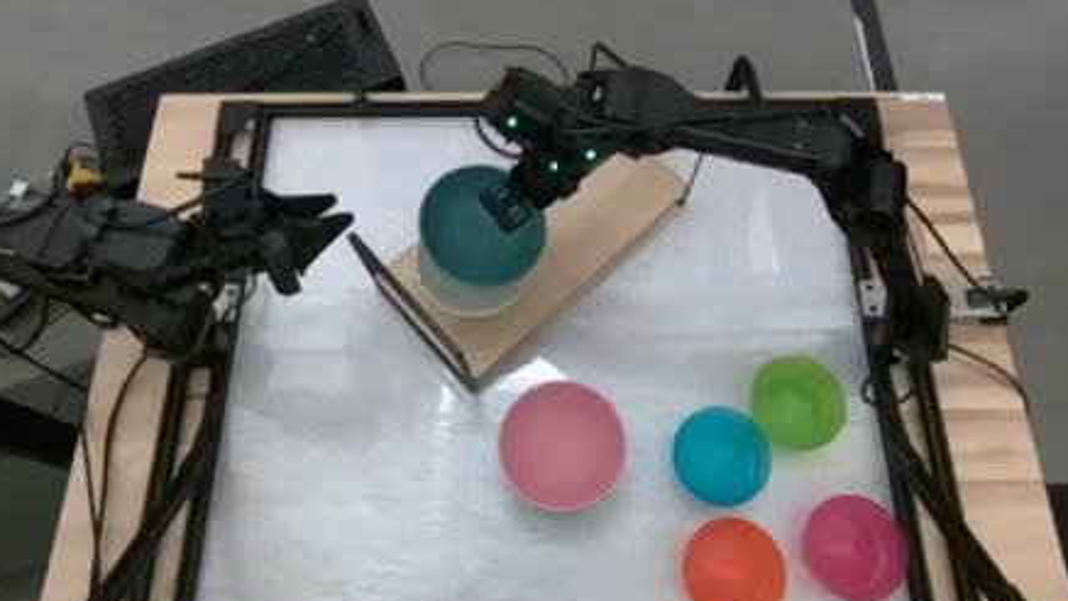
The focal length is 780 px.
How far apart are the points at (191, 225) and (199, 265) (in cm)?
4.1
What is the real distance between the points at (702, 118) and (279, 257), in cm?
39.6
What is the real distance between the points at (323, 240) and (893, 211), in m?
0.538
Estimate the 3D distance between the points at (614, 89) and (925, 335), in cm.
49.7
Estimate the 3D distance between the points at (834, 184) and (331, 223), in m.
0.475
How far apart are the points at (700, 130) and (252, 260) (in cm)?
43.7
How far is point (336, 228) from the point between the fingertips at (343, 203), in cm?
4.2
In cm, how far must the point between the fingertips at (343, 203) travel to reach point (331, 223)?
4.4
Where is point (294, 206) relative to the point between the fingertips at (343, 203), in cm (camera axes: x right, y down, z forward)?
-5.2, 0.2, 0.4
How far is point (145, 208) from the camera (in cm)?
64.4
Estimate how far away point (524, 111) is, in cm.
74.1
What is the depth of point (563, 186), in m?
0.847
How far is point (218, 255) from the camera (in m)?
0.724
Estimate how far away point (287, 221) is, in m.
0.718
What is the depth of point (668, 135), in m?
0.704
